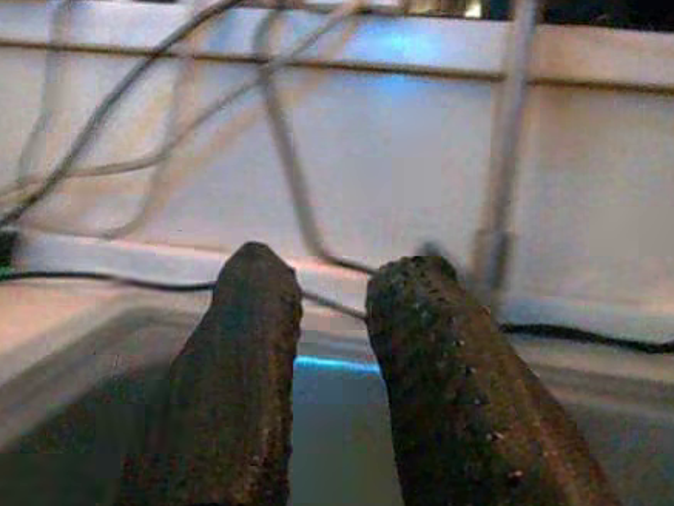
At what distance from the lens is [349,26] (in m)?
0.441

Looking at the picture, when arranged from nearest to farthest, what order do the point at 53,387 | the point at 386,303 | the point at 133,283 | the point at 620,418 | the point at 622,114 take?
the point at 386,303
the point at 53,387
the point at 620,418
the point at 622,114
the point at 133,283

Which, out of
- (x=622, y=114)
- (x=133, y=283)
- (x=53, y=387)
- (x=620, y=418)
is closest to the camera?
(x=53, y=387)

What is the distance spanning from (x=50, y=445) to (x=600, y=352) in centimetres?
37.4

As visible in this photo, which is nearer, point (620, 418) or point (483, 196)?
point (620, 418)

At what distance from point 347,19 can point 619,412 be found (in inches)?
12.53

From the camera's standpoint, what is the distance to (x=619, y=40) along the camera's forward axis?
421 mm

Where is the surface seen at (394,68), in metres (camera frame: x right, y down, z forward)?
(0.042, -0.137, 0.457)

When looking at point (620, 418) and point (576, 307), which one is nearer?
point (620, 418)

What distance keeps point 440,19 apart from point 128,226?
301 millimetres

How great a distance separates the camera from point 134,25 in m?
0.465

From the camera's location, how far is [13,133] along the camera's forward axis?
1.679 ft

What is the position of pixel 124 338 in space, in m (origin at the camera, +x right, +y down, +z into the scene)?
(-0.145, 0.058, 0.413)

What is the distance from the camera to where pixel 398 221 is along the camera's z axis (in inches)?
18.84

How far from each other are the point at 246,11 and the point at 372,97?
4.52 inches

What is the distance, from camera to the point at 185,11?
1.496 ft

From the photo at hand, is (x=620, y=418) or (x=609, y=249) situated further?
(x=609, y=249)

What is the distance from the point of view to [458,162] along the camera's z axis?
1.521ft

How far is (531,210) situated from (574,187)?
35 millimetres

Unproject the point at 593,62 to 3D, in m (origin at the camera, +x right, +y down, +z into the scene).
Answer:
(0.176, -0.132, 0.431)

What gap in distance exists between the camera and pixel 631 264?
479 millimetres

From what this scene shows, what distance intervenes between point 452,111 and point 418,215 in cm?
8.1

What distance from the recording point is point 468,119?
18.00 inches
